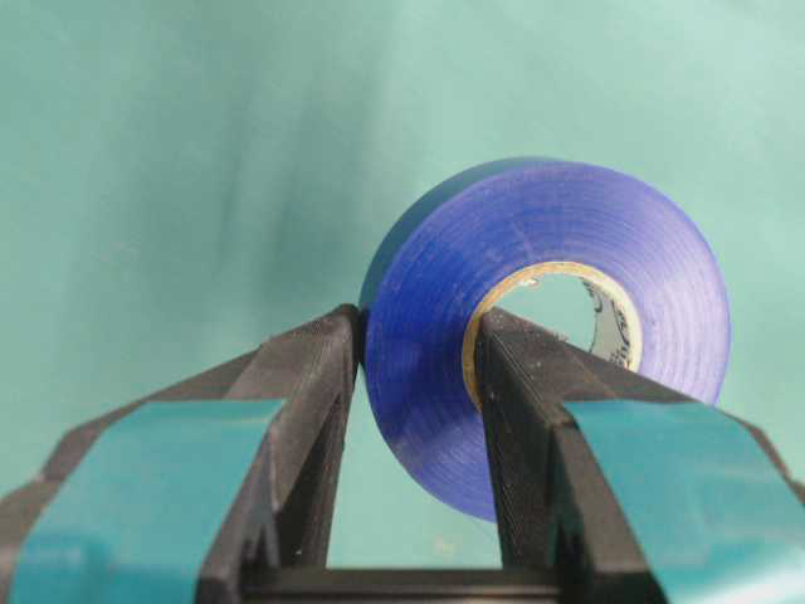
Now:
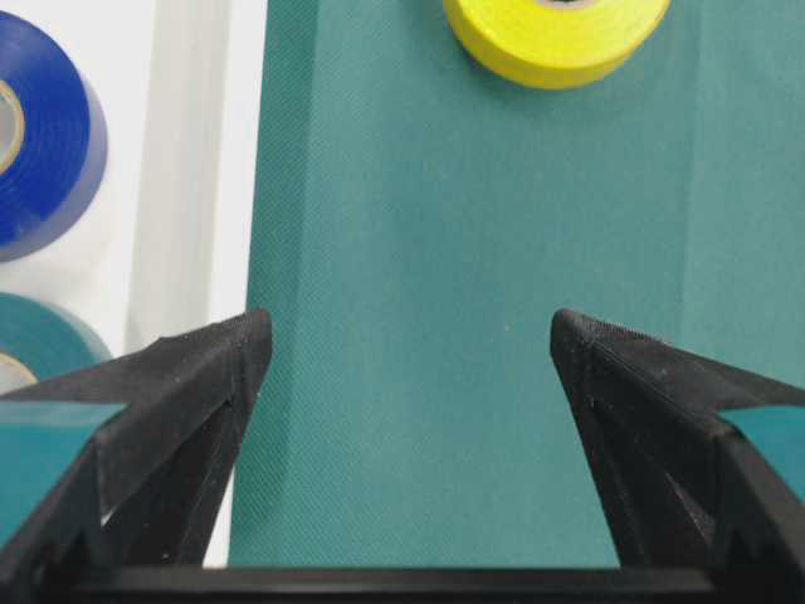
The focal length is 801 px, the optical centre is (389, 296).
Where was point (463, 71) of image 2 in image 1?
out of view
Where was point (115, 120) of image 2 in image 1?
out of view
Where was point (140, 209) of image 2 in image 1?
out of view
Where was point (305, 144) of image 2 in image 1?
out of view
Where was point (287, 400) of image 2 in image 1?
out of view
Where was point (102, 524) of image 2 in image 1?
on the gripper
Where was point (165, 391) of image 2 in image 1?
on the gripper
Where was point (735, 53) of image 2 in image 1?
out of view
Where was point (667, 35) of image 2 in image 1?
out of view
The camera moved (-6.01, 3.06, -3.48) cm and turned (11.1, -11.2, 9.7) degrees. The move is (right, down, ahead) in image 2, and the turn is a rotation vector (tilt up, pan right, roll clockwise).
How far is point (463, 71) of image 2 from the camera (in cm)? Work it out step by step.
In image 1: out of view, so can't triangulate
Depth ≈ 26.2 cm
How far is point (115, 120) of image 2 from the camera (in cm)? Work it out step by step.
In image 1: out of view, so can't triangulate
Depth ≈ 25.0 cm
